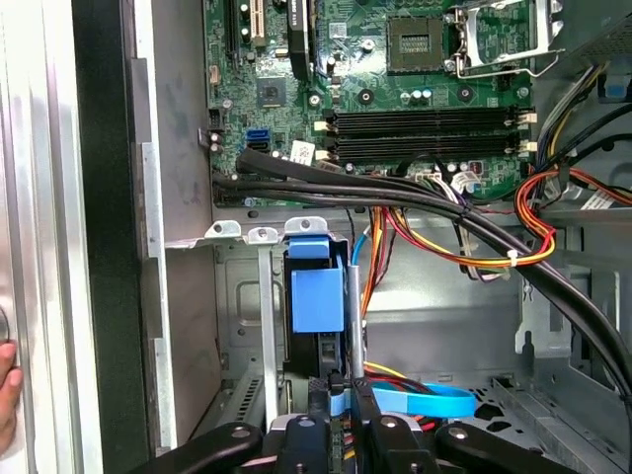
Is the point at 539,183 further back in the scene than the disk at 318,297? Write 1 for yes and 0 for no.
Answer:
1
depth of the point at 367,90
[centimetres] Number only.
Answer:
29.3
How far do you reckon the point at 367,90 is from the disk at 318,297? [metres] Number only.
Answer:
0.194
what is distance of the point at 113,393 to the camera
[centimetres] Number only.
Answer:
14.7
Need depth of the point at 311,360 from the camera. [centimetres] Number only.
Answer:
16.7
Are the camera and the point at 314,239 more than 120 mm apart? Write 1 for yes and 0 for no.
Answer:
1
